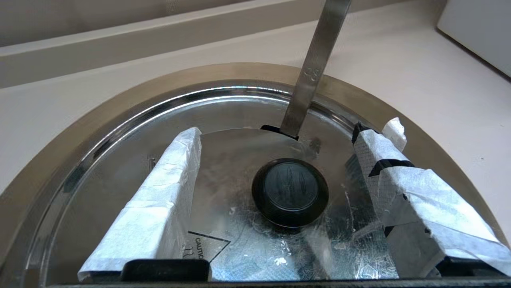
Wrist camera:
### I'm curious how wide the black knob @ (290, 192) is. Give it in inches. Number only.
1.7

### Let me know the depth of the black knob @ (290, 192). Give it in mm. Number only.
149

